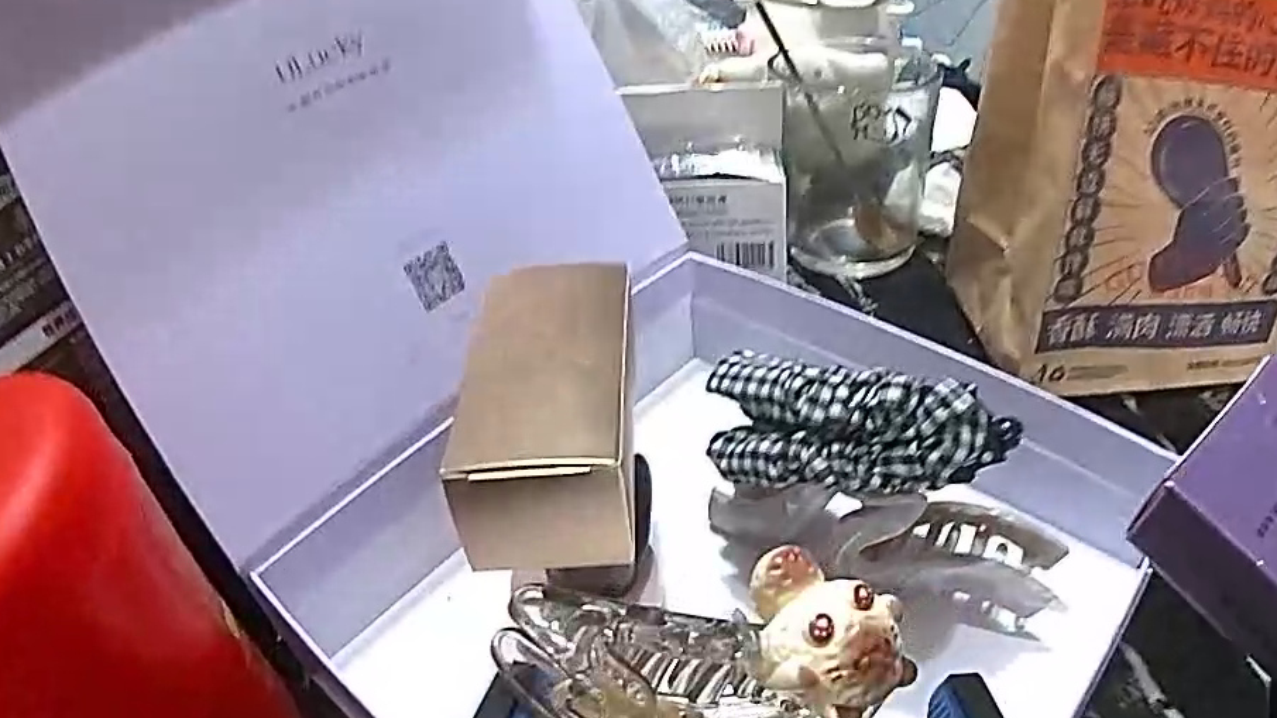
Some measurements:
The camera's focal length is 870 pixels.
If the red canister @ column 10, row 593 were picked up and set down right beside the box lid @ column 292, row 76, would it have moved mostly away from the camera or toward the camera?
away from the camera
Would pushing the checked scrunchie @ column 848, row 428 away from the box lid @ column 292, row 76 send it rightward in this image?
yes
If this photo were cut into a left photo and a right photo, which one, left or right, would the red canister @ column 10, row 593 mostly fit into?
left
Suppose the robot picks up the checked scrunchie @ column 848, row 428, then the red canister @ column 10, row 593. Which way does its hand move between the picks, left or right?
left
